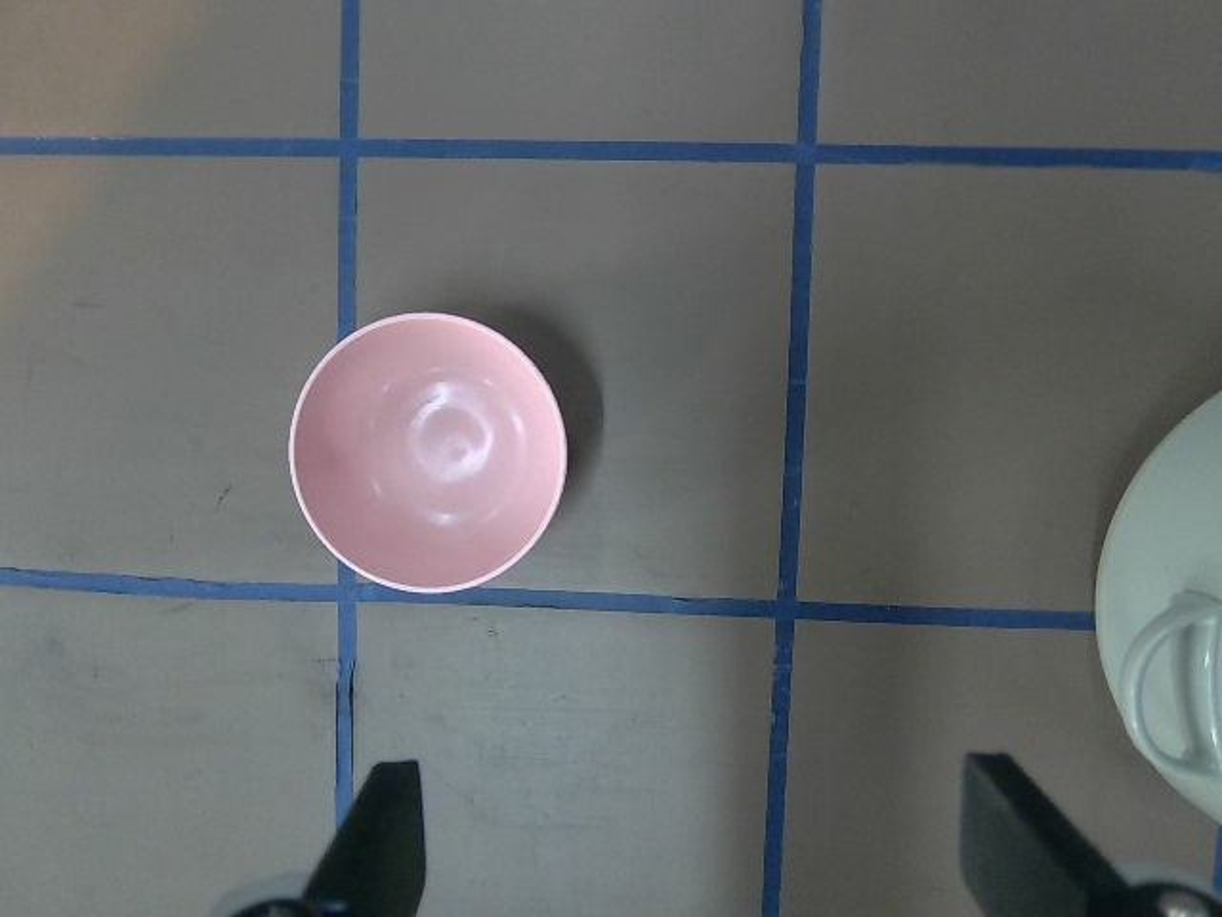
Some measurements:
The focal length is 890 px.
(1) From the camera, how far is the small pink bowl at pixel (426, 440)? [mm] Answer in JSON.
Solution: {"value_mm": 470}
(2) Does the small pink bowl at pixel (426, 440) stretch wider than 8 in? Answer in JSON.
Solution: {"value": false}
